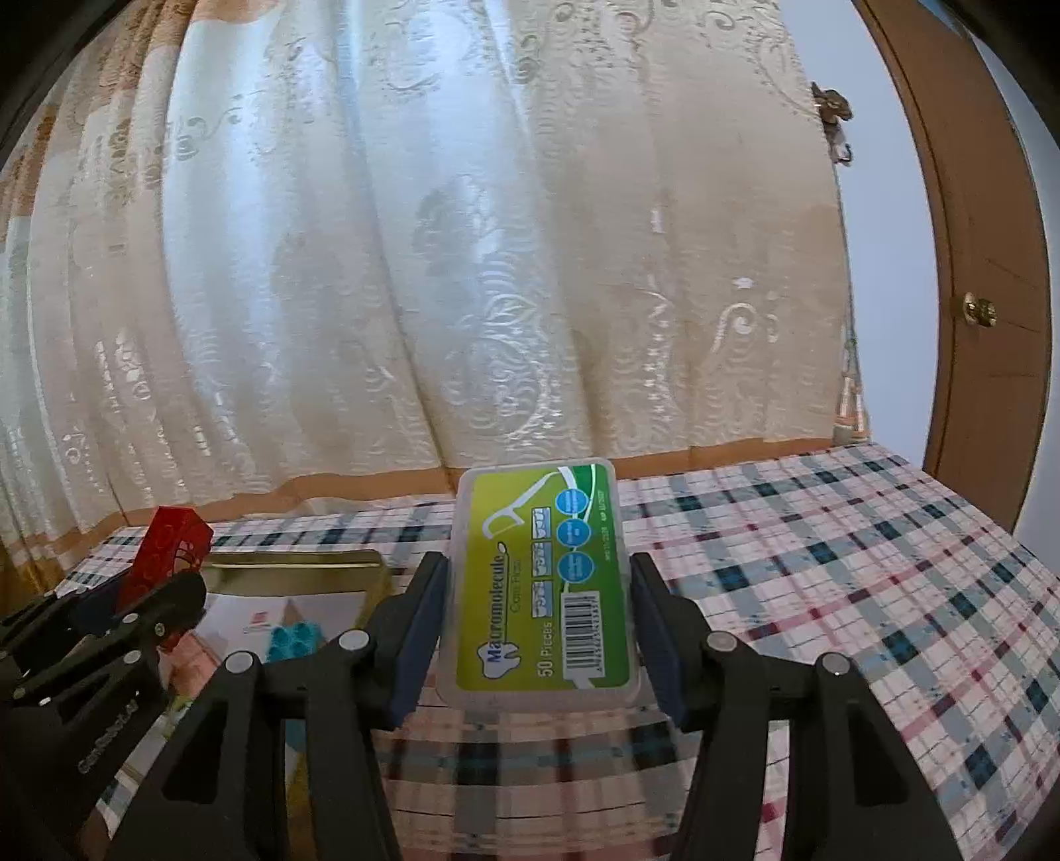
- width (the green label located at (542, 602)) (millimetres): 42
